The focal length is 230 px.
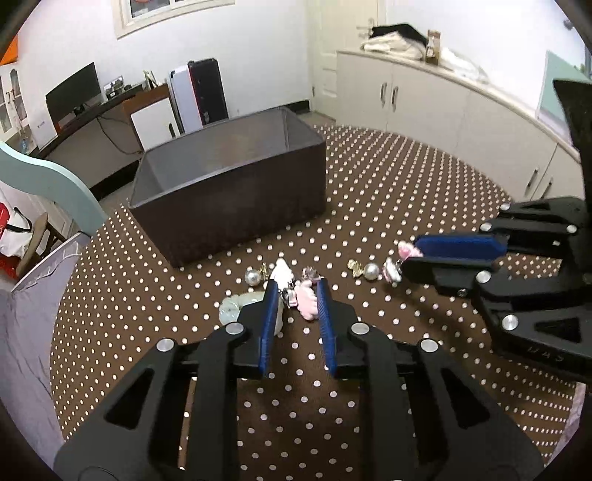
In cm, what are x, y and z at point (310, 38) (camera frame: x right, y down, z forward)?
(12.7, -181.2, 161.1)

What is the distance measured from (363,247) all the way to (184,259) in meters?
0.138

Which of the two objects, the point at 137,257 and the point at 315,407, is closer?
the point at 315,407

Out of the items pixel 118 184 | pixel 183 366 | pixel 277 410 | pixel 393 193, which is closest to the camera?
pixel 183 366

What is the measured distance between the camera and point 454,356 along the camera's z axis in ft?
0.339

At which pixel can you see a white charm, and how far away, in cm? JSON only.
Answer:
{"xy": [283, 272], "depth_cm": 14.8}

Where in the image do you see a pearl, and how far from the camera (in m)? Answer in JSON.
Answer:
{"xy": [253, 276], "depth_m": 0.148}

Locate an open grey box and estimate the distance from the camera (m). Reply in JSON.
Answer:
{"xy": [229, 207], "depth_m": 0.148}

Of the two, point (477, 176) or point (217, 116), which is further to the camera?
point (217, 116)

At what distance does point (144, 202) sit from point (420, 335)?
19.1cm

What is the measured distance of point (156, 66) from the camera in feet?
3.954

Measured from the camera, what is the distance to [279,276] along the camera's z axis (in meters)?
0.146

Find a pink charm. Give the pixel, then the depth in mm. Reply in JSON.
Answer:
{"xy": [306, 305], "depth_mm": 133}

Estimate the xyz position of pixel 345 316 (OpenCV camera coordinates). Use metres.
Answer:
(0.020, 0.037, 0.090)

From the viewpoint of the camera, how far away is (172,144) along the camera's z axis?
0.178 metres

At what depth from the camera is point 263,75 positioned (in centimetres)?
177.2

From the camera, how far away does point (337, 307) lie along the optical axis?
96 millimetres

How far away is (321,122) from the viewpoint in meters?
1.979

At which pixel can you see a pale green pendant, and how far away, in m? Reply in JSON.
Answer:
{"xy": [231, 309], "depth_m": 0.133}

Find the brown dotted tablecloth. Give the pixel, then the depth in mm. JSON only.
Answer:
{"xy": [369, 185], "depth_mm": 215}

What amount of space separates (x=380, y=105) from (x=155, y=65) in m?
1.694

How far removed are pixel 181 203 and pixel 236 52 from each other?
6.846 feet

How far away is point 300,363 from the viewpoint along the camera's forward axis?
115 millimetres
